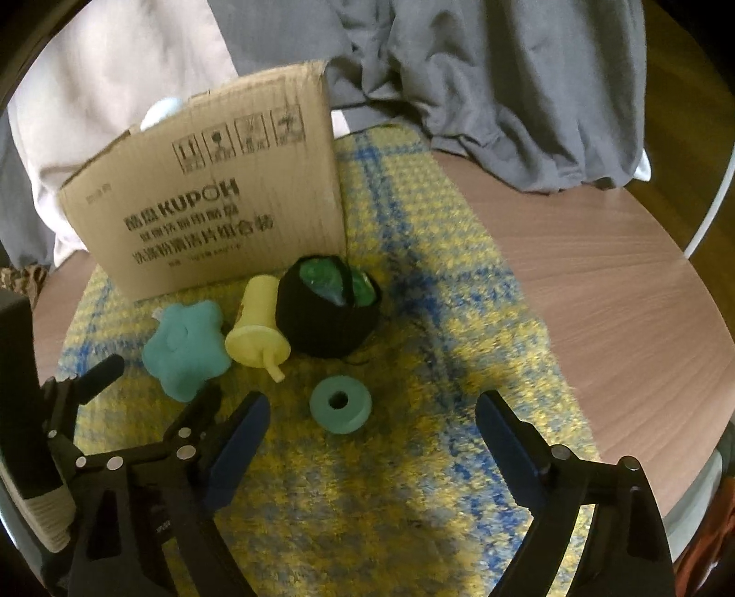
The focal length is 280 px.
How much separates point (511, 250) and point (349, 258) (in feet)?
0.50

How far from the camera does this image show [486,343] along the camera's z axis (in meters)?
0.18

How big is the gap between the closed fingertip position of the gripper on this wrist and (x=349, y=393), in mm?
28

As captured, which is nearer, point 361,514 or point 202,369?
point 361,514

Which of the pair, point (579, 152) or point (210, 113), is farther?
point (579, 152)

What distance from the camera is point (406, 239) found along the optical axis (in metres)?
0.24

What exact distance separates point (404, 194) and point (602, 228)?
267 millimetres

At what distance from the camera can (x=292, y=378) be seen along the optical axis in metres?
0.17

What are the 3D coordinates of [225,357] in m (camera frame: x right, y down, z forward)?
(-0.095, 0.027, 0.168)

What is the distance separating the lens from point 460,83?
0.962ft

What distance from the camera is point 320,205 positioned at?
18.0 centimetres

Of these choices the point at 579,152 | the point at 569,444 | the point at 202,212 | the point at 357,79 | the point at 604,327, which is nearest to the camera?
the point at 569,444

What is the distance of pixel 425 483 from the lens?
133 mm

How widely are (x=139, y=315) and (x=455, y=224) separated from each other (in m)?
0.33

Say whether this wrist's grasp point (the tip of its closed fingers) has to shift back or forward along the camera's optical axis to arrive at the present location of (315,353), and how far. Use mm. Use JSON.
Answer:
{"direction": "forward", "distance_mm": 27}

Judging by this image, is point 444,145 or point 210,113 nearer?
point 210,113

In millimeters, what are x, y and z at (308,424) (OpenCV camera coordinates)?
(-37, 64, 156)

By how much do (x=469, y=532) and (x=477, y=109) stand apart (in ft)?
1.54

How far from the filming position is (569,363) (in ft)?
0.56

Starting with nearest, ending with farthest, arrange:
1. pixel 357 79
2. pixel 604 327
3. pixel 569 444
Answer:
pixel 569 444 → pixel 604 327 → pixel 357 79

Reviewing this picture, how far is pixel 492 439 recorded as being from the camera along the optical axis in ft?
0.30

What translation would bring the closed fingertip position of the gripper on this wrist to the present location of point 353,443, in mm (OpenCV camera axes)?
(-11, 36, 19)

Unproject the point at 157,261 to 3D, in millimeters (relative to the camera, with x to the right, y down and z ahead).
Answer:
(-180, -46, 186)

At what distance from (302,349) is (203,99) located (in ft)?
0.52

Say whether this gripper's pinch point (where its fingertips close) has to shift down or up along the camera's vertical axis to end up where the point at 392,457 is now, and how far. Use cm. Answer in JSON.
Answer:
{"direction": "down", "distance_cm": 4.2}

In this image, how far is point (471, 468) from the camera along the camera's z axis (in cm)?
13.5

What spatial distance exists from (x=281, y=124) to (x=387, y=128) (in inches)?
14.71
